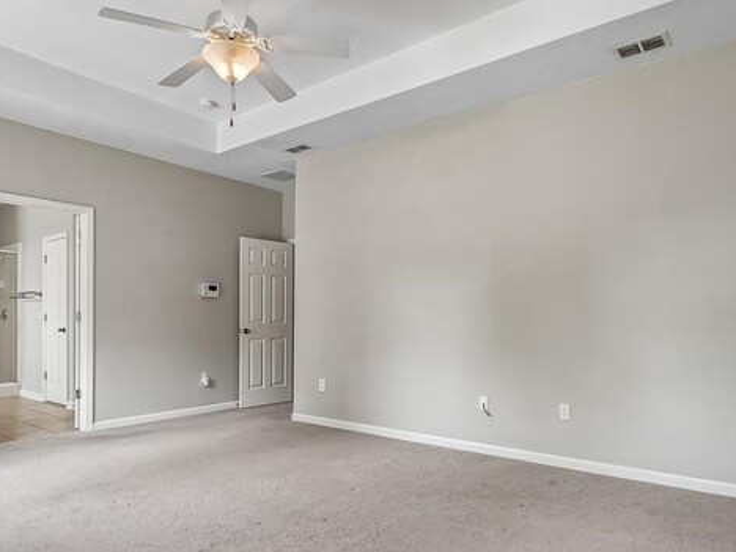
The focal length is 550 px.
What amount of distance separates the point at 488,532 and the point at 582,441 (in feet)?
4.63

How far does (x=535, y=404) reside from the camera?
158 inches

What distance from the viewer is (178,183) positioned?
6.14 m

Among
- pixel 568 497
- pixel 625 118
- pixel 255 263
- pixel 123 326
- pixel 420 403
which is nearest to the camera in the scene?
pixel 568 497

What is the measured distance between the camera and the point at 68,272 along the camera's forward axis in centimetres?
677

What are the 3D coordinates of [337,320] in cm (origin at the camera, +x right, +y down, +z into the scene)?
(-30, 44, 541)

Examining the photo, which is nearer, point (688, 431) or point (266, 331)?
point (688, 431)

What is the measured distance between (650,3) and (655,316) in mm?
1838

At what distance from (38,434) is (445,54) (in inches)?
191

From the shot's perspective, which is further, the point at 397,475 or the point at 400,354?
the point at 400,354

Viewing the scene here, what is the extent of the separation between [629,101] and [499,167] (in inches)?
40.1

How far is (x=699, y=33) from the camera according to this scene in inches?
130

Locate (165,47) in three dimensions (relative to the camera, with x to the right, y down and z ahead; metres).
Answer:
(-1.45, -1.63, 4.14)

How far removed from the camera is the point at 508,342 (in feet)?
13.8

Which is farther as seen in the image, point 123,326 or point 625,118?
point 123,326

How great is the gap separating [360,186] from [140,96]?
2083 millimetres

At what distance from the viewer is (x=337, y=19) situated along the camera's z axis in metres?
3.76

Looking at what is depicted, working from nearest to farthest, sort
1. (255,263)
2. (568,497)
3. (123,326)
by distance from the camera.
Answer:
(568,497)
(123,326)
(255,263)

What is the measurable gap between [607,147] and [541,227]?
699 mm

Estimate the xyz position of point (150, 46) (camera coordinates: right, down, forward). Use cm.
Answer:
(-156, -163, 412)

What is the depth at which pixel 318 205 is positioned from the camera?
18.6 ft

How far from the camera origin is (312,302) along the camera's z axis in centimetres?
564

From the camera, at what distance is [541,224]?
4100 millimetres
